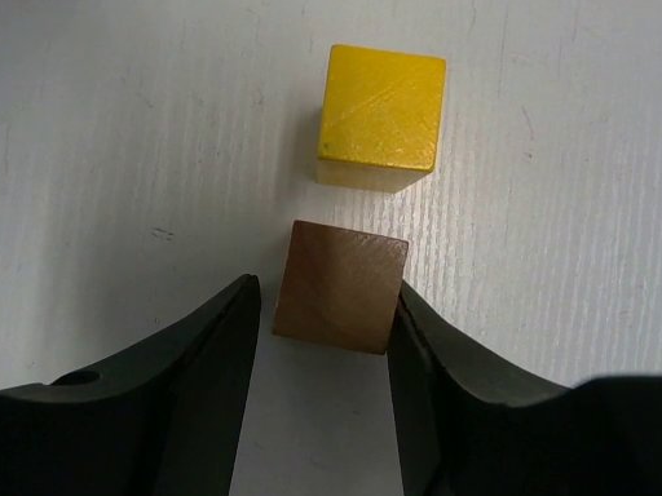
Question: Looking at this photo, what's the depth of the matte brown wooden cube @ (335, 288)?
Answer: 10.4 cm

Question: Distance of the matte brown wooden cube @ (335, 288) relative to pixel (592, 14)?
Answer: 12.7 cm

Question: What's the z-distance of the painted yellow cube @ (382, 109) from the camera?
Answer: 10.3 cm

Question: So how far away from us is pixel (365, 35) in this picture?
Answer: 15.2 cm

Question: Could you tell me how far apart the painted yellow cube @ (382, 109) and pixel (630, 26) really are?
Answer: 10.9 cm

